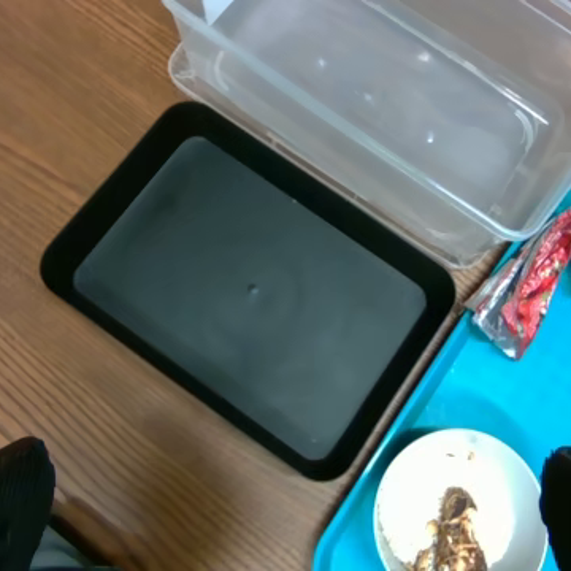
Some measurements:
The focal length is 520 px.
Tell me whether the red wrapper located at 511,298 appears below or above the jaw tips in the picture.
The red wrapper located at 511,298 appears above the jaw tips in the picture.
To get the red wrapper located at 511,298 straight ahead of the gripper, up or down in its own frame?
It's down in the gripper's frame.
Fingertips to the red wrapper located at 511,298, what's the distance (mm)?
About 352 mm straight-line.
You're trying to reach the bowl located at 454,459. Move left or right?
Right for the bowl located at 454,459.
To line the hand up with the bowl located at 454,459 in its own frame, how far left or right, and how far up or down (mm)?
The gripper should go 116 mm right and 213 mm down.
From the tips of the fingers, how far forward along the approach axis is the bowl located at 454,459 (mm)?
218 mm more.
